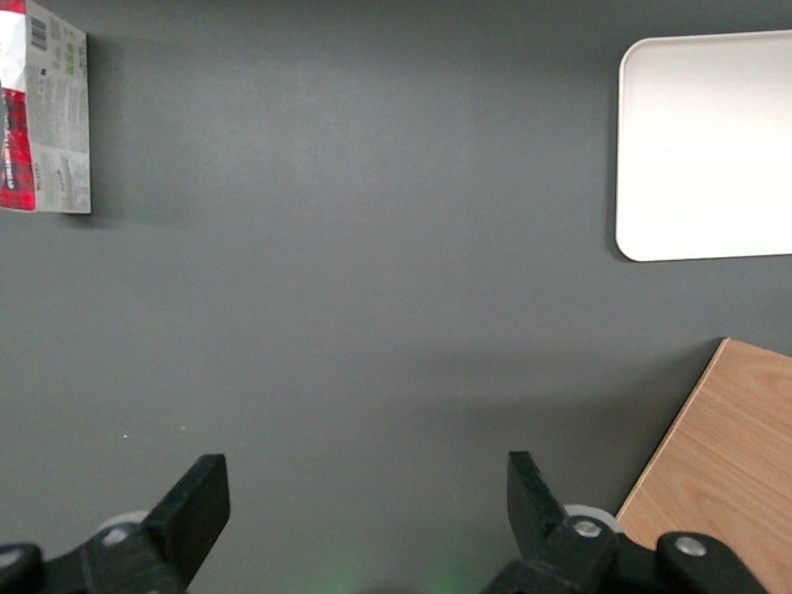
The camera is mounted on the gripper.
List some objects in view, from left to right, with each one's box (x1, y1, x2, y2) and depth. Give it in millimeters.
- red and white box: [0, 0, 90, 213]; 528 mm
- white tray: [616, 31, 792, 261]; 595 mm
- wooden board: [618, 339, 792, 594]; 551 mm

